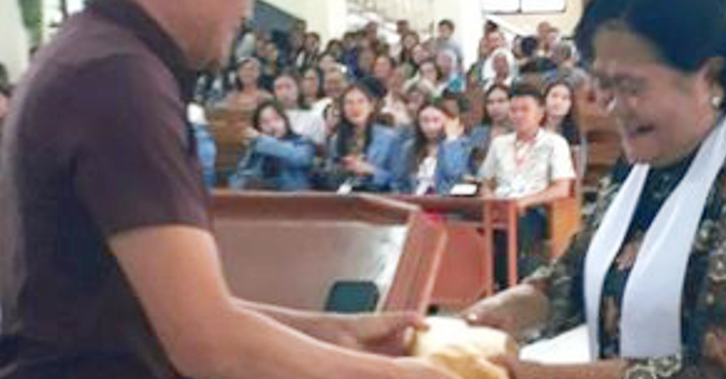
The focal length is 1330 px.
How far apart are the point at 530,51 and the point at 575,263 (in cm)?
1023

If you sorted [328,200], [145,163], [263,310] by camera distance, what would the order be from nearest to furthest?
1. [145,163]
2. [263,310]
3. [328,200]

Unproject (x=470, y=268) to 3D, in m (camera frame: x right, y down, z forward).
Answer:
(0.49, 0.36, 6.03)

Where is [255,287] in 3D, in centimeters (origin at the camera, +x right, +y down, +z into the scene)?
(-20, 19, 255)

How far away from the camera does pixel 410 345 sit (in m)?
1.95

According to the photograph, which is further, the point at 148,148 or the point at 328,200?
the point at 328,200

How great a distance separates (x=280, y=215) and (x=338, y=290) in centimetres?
34

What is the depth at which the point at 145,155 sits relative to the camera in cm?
147

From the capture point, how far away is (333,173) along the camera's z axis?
684cm

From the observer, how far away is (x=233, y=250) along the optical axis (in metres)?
2.64

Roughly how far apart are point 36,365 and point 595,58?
794mm

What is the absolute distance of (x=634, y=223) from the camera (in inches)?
70.3

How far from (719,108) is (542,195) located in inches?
172

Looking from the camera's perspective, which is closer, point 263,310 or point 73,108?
point 73,108

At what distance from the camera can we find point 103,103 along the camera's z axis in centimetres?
148

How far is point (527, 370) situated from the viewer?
69.7 inches

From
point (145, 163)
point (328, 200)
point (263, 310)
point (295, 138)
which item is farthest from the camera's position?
point (295, 138)

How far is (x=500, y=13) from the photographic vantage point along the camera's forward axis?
18305mm

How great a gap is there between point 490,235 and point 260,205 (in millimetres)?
3323

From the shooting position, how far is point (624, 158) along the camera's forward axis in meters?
1.88

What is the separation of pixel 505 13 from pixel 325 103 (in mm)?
10184

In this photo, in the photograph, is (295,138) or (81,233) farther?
(295,138)

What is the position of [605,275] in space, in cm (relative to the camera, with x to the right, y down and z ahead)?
(33, 12, 178)
